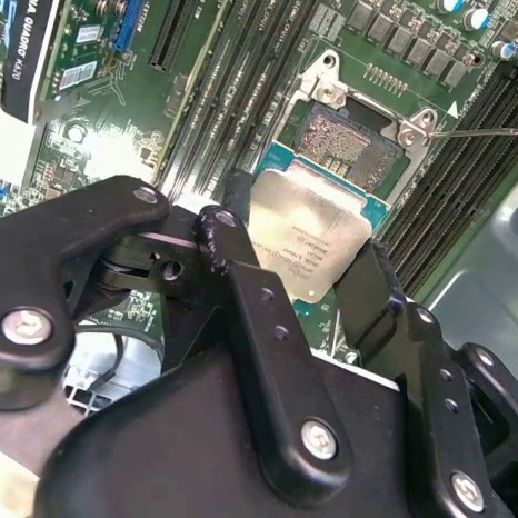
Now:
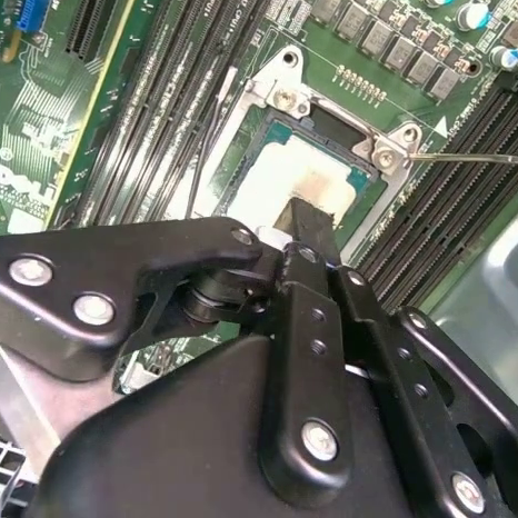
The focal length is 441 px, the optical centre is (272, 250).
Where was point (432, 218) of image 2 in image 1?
[448, 186]
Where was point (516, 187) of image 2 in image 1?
[517, 156]
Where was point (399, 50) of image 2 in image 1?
[418, 49]
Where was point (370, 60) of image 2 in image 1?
[394, 58]
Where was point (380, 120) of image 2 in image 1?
[403, 107]
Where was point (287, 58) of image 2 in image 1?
[326, 60]
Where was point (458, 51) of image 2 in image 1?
[465, 47]
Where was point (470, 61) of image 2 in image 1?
[475, 55]
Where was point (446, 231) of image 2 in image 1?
[460, 197]
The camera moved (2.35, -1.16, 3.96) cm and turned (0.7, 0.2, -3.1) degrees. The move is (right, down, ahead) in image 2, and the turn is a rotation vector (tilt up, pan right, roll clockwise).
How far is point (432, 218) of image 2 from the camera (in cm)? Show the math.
In image 1: (448, 186)
Lens distortion: small
With the camera's turn undone = (448, 186) rotated by (-0.7, -0.2, 3.1) degrees = (449, 201)
Parallax in x = 449 - 432 = 17 px
Pixels from centre = 449 - 272 = 177 px
Depth = (focal length * move right - pixels from centre * move ahead) / parallax = (441 * 2.35 - 177 * 3.96) / 17 = (1036.35 - 700.92) / 17 = 335.43 / 17 = 19.7 cm
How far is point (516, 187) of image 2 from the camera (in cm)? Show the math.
In image 1: (517, 156)
Lens distortion: small
With the camera's turn undone = (517, 156) rotated by (-0.7, -0.2, 3.1) degrees = (519, 175)
Parallax in y = 175 - 187 = -12 px
Pixels from centre = 175 - 250 = -75 px
Depth = (focal length * move down - pixels from centre * move ahead) / parallax = (441 * (-1.16) - (-75) * 3.96) / (-12) = (-511.56 - (-297)) / (-12) = -214.56 / (-12) = 17.9 cm
